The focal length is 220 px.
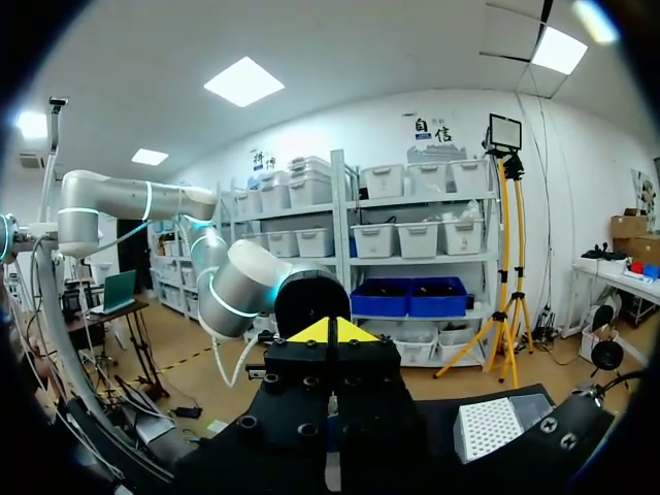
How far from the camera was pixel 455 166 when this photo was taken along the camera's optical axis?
1.281 metres

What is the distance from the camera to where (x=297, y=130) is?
235.2 cm

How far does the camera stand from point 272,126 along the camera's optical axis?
249.3 cm

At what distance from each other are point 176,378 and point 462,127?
352.1 centimetres

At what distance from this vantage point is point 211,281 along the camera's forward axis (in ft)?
1.030

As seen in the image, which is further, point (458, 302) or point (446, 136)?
point (446, 136)

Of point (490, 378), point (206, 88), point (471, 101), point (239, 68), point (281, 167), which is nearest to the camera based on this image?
point (490, 378)

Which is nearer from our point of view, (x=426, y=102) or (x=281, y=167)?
(x=426, y=102)

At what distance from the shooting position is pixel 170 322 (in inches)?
95.41

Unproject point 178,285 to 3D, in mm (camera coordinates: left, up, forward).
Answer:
(2355, -669, 2635)

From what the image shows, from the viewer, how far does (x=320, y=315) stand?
18.1 cm

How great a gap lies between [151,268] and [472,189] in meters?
5.310

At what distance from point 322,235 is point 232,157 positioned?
2.104 metres

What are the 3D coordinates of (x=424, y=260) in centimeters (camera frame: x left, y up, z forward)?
(-60.0, -13.0, 136.6)

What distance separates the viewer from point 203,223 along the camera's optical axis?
0.555 m

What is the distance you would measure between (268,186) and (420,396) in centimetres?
208.7

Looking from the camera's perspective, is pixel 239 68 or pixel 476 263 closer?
pixel 239 68

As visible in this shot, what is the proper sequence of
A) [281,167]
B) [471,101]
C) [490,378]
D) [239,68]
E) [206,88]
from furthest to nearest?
[281,167] → [471,101] → [206,88] → [239,68] → [490,378]

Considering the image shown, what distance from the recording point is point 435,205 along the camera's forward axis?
1.719 metres

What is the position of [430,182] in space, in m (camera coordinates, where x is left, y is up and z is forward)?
(-0.666, 0.409, 1.371)

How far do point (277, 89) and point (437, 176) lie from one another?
1694 millimetres

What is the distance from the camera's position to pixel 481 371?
3.836 ft

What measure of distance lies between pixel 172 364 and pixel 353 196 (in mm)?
2380
